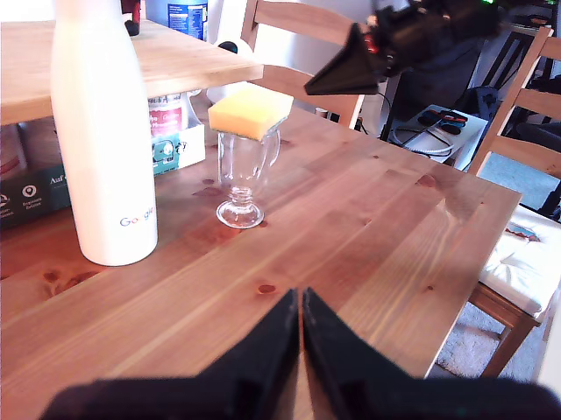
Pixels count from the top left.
Operator: Camera-to-point (453, 110) range?
Robot: Roughly 209.4 centimeters
Operator: I want the depth gap: how far behind point (233, 376) is point (209, 235)?
Robot: Roughly 35.4 centimeters
Operator: Measure point (233, 376) to point (209, 235), straight line.
Robot: Roughly 36.2 centimeters
Operator: quick q: point (291, 44) under 200 centimeters from the cam? (yes/no)
Robot: Yes
Operator: Give the 3D distance separating point (113, 18) and point (406, 66).
Robot: Roughly 29.3 centimeters
Operator: In this picture, how far from the camera is point (141, 14)?
Robot: Roughly 63.8 centimeters
